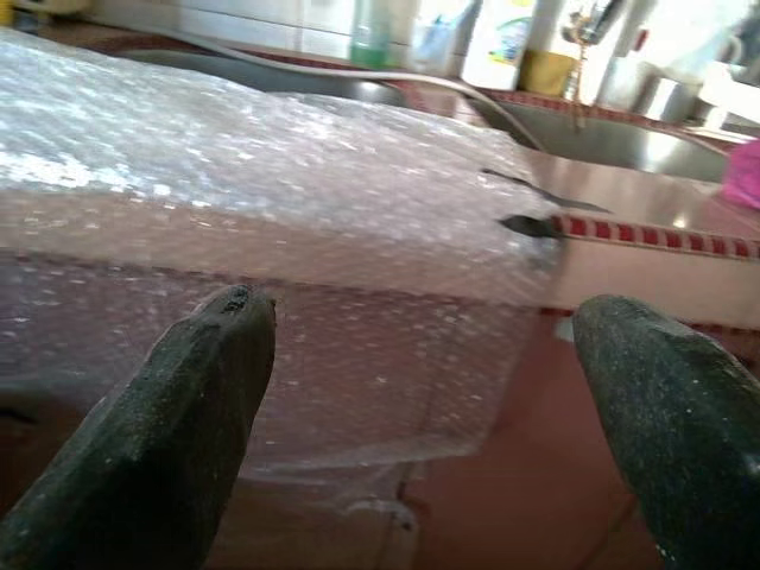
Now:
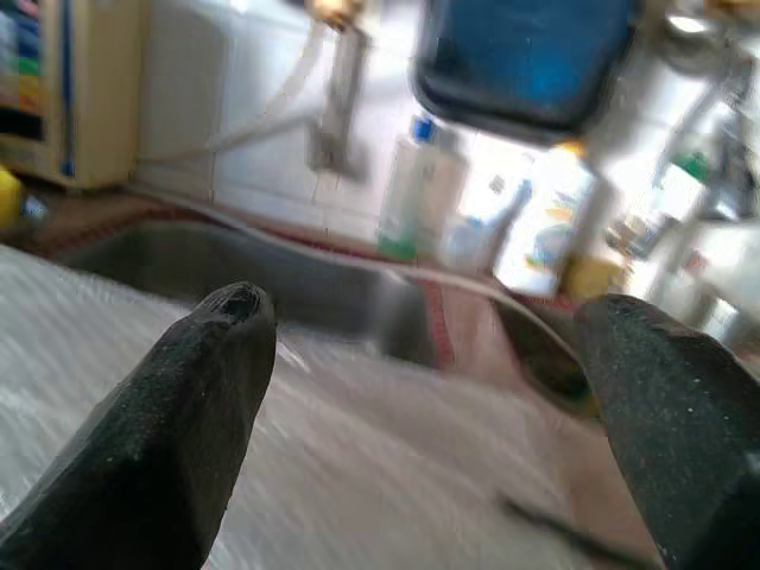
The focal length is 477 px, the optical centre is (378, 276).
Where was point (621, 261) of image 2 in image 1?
[576, 52]
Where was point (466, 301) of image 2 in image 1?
[439, 93]
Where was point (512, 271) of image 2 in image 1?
[477, 67]
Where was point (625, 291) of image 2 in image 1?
[580, 79]
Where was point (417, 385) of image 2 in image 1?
[414, 118]
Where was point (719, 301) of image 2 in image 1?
[661, 78]
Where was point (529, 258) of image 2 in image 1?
[492, 53]
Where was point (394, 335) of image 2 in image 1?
hidden
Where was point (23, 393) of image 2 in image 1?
[114, 115]
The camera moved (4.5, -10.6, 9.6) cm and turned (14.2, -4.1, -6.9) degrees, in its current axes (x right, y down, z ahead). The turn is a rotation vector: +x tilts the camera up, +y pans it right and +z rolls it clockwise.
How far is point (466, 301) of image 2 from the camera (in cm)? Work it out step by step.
In image 1: (439, 93)
Lens distortion: small
Corrected for the turn = (439, 93) rotated by (-14.2, 4.1, 6.9) degrees = (483, 228)
Parallax in y = 228 - 301 = -73 px
Pixels from centre = 228 - 276 = -48 px
Depth = (focal length · move down - pixels from centre · move ahead) / parallax = (477 · (-10.6) - (-48) · 9.6) / (-73) = (-5056.2 - (-460.8)) / (-73) = -4595.4 / (-73) = 63.0 cm
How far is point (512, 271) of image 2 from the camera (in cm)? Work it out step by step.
In image 1: (477, 67)
Lens distortion: small
Corrected for the turn = (477, 67) rotated by (-14.2, 4.1, 6.9) degrees = (521, 208)
Parallax in y = 208 - 271 = -63 px
Pixels from centre = 208 - 276 = -68 px
Depth = (focal length · move down - pixels from centre · move ahead) / parallax = (477 · (-10.6) - (-68) · 9.6) / (-63) = (-5056.2 - (-652.8)) / (-63) = -4403.4 / (-63) = 69.9 cm
